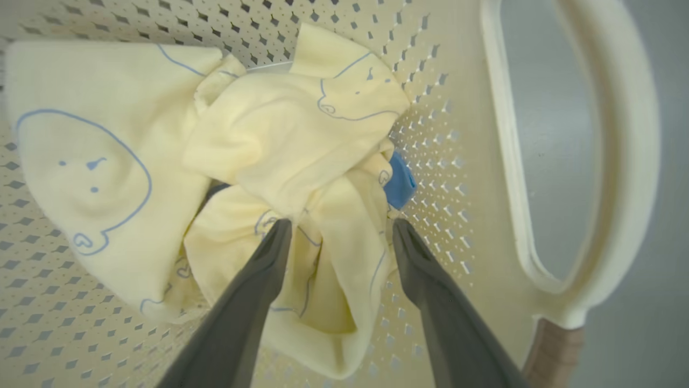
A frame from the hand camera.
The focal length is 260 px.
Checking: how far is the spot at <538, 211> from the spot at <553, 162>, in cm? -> 4.5 cm
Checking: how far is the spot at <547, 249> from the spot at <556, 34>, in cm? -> 18.8 cm
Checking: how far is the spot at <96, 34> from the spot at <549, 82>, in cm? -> 31.5 cm
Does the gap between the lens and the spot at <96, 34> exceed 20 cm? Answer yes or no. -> No
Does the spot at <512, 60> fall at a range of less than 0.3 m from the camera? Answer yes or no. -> Yes
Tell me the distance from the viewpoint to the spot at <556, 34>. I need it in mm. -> 213 mm
